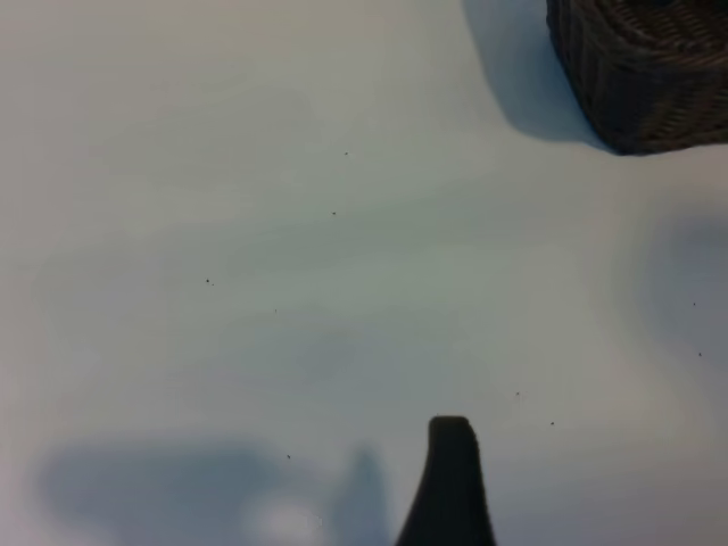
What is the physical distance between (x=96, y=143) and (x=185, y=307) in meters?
0.111

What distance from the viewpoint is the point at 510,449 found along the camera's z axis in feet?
0.749

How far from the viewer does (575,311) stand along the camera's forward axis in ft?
0.841

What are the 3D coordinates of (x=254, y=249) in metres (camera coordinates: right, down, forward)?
(-0.054, -0.004, 0.273)

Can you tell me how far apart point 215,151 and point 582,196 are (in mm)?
185

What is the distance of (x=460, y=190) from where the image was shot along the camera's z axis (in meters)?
0.289

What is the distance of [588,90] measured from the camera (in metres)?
0.287

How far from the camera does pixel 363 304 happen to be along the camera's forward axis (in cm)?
25.9

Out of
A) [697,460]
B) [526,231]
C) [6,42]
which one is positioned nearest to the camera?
[697,460]

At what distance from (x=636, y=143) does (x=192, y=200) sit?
0.217 meters

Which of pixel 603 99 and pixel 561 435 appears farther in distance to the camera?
pixel 603 99

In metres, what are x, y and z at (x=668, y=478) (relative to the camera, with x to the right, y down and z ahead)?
(0.111, 0.083, 0.223)

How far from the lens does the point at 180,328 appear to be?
0.254 m

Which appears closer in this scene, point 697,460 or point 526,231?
point 697,460

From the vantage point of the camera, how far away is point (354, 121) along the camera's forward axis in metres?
0.312

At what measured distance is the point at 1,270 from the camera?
269 millimetres

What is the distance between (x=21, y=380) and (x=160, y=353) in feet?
0.186

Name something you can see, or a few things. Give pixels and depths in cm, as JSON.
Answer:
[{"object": "basket", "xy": [644, 67], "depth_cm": 24.5}]
